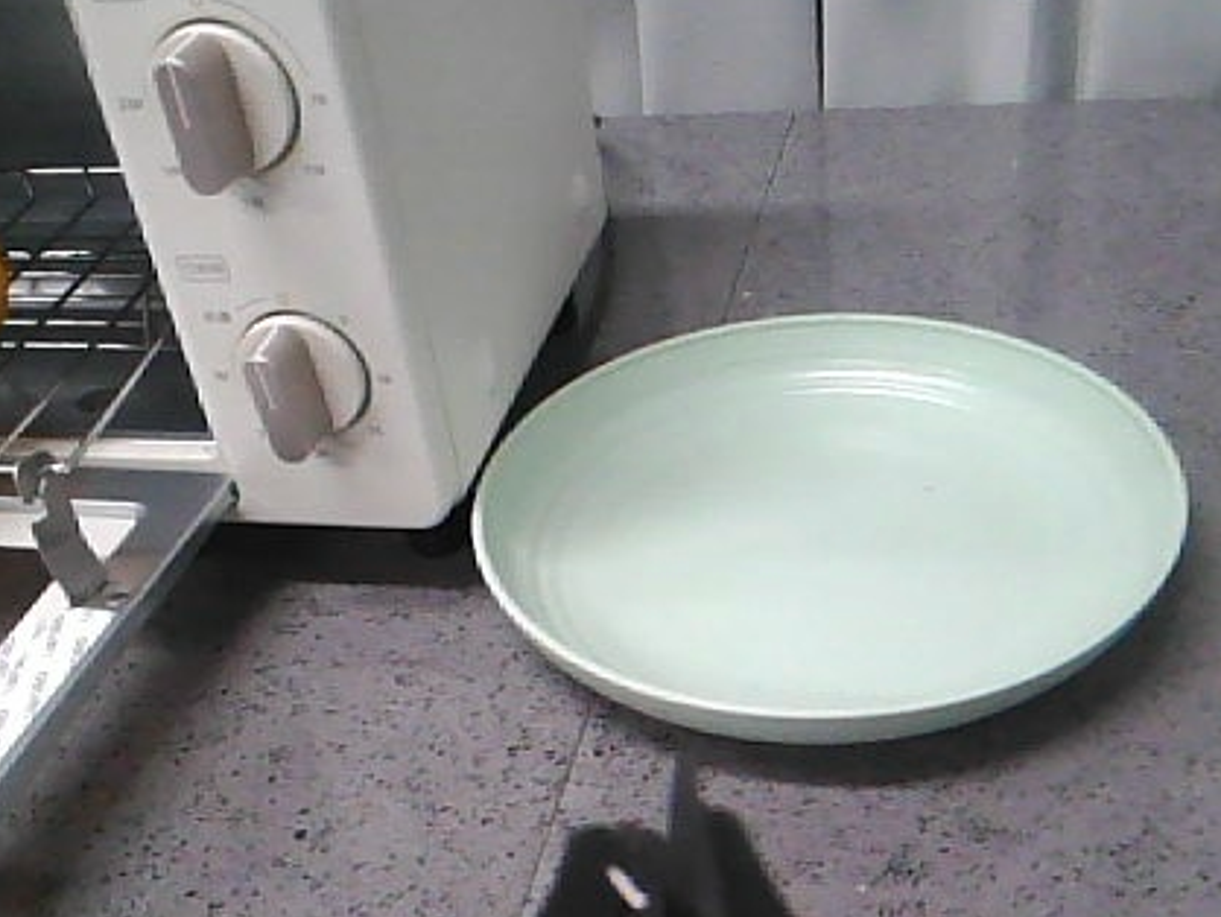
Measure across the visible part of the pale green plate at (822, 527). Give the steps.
True span ≈ 18.9 cm
Edge pixels: (474, 528), (1184, 528)
Apparent span = 1184 - 474 = 710 px
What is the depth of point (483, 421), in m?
0.42
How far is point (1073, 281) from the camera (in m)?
0.54
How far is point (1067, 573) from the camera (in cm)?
39.0
